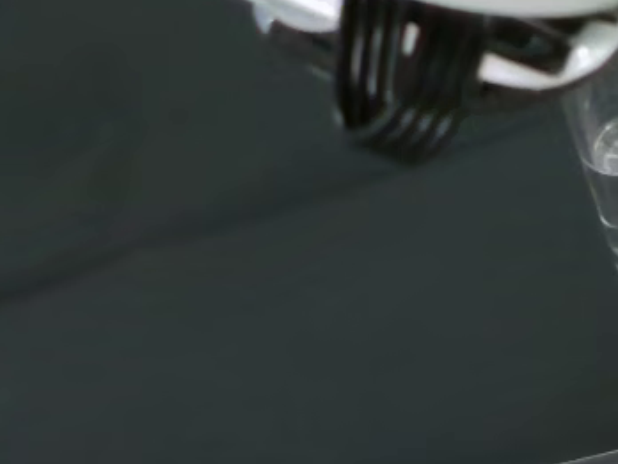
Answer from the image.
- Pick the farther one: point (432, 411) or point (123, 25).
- point (123, 25)
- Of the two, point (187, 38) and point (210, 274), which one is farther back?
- point (187, 38)
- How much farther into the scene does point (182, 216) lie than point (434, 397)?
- 10.9 cm
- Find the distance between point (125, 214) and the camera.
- 55.8 cm
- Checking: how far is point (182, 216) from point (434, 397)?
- 17.4 cm
